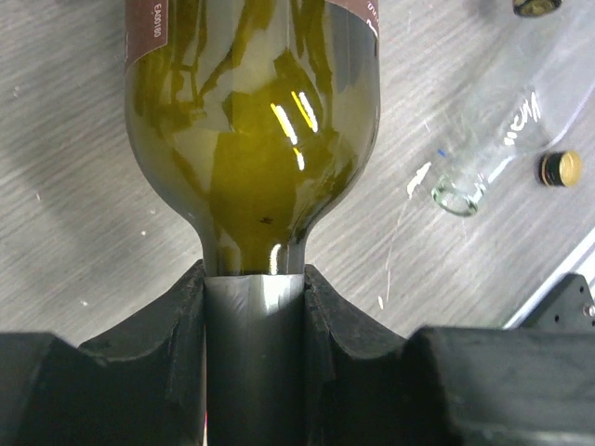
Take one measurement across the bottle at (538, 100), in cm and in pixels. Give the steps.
Actual span ≈ 6.9 cm
Edge pixels: (483, 67), (573, 121)
Span in pixels = √((573 − 483)² + (121 − 67)²) = 105 px
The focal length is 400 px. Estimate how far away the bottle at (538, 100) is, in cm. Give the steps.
Depth = focal length × actual span ÷ span in pixels = 400 × 6.9 ÷ 105 = 26.3 cm
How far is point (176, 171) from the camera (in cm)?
10.3
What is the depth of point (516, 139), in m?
0.255
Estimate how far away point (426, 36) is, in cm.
27.2
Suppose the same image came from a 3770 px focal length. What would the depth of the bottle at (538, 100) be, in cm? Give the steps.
Depth = focal length × actual span ÷ span in pixels = 3770 × 6.9 ÷ 105 = 247.7 cm
